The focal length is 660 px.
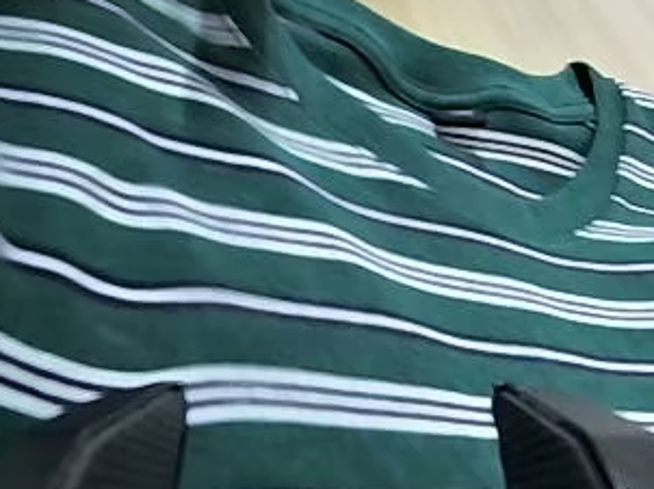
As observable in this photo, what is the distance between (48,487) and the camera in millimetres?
60

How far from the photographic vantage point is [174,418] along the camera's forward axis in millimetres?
90

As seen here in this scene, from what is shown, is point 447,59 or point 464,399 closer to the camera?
point 464,399

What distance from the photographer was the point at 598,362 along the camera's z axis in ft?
0.67

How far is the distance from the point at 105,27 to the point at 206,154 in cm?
4.6

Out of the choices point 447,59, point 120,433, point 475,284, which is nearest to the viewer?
point 120,433

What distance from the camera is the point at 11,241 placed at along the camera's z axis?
0.409ft

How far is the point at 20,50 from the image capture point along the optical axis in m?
0.16

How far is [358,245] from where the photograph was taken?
0.588 feet

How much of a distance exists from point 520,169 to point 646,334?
0.243ft

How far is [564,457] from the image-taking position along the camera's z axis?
7.4 cm

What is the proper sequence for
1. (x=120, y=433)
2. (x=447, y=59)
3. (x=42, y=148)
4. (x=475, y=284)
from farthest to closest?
1. (x=447, y=59)
2. (x=475, y=284)
3. (x=42, y=148)
4. (x=120, y=433)

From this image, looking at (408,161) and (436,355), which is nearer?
(436,355)

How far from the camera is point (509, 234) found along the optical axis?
0.745ft

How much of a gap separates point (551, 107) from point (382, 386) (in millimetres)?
185

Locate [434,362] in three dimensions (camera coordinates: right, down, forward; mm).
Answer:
(27, 29, 163)

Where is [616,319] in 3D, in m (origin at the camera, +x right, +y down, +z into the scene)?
(0.096, 0.026, 0.227)

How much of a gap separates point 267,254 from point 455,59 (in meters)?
0.15

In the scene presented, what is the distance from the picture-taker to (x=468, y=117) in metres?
0.27

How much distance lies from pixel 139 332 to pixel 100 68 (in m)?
0.08

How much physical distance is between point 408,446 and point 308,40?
0.15m

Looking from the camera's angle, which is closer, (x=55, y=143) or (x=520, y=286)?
(x=55, y=143)

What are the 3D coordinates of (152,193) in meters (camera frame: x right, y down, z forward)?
(-0.040, -0.011, 0.151)
